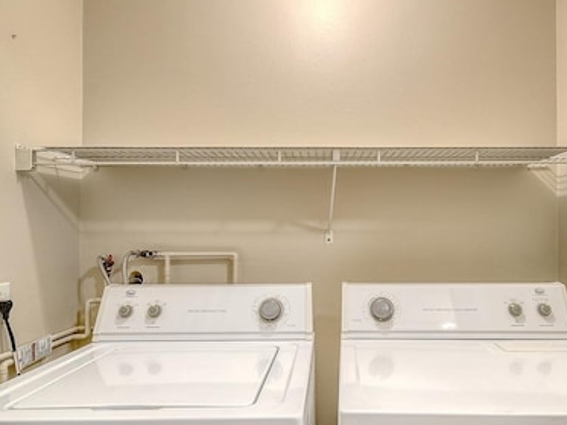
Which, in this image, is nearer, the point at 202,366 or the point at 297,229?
the point at 202,366

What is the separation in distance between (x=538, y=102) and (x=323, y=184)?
1.00 meters

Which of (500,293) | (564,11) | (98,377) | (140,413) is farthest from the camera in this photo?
(564,11)

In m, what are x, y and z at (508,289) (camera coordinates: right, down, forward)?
(0.82, 0.28, 1.47)

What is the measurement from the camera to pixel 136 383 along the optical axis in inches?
42.7

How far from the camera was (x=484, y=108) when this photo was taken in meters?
1.81

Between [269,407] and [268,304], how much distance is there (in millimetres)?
675

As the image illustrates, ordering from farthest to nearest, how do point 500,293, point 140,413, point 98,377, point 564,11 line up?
point 564,11 > point 500,293 > point 98,377 > point 140,413

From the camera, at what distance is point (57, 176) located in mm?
1812

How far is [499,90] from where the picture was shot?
5.92 ft

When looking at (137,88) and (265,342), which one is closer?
(265,342)

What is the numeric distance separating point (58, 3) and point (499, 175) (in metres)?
1.91

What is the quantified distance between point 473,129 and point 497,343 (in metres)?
0.93

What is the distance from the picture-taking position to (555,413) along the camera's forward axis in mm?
787

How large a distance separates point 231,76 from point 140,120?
0.44 m

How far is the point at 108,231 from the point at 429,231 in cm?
139

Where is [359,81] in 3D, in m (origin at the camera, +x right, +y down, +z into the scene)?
(0.34, -0.57, 1.88)

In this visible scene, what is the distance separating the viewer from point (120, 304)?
5.29ft

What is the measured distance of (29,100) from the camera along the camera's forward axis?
5.42 feet

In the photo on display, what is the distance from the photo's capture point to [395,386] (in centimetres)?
98

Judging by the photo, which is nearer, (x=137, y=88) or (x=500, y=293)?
(x=500, y=293)

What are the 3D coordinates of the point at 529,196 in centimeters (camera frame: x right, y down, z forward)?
(108, -7, 178)

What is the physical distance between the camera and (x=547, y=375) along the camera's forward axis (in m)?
1.03
